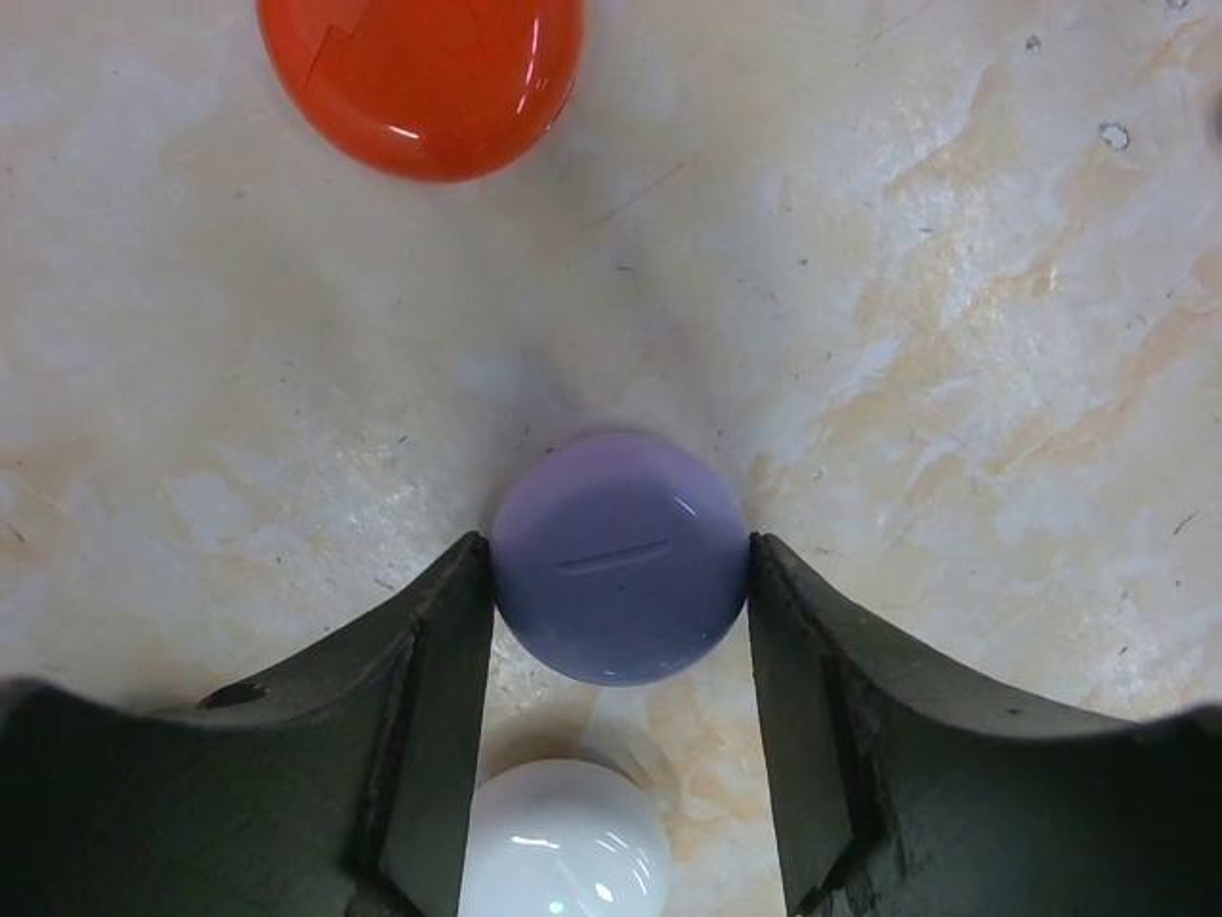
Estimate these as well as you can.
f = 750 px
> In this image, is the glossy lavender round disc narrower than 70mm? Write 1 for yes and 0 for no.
1
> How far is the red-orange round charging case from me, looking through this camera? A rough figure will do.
111mm
